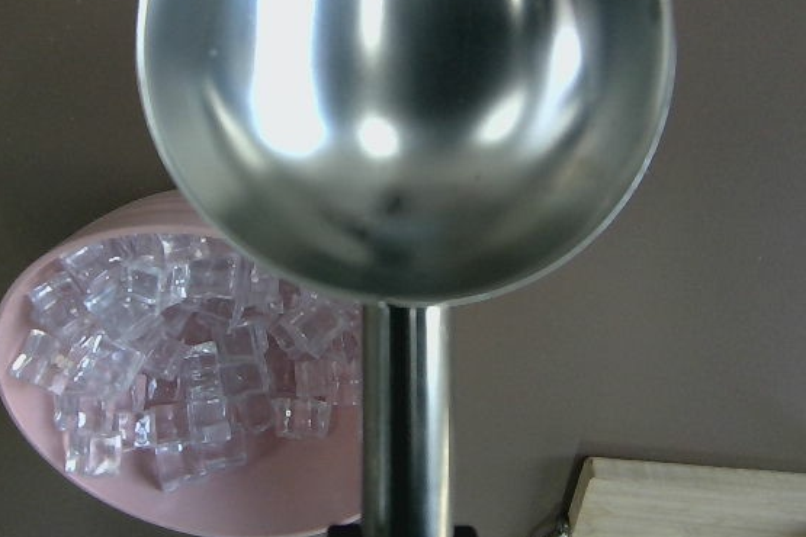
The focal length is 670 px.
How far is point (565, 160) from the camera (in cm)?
12.4
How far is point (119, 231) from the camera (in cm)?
25.9
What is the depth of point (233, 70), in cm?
13.2
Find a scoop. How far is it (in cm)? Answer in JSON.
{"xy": [407, 61], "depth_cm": 13.1}
